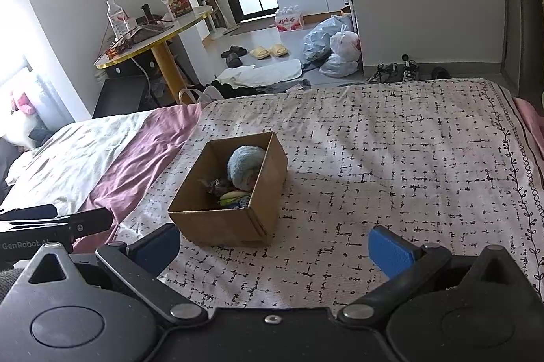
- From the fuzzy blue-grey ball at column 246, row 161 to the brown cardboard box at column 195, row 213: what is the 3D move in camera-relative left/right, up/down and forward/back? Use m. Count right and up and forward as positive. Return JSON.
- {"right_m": -0.07, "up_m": -0.08, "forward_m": -0.09}
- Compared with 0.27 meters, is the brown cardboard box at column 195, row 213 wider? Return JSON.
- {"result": false}
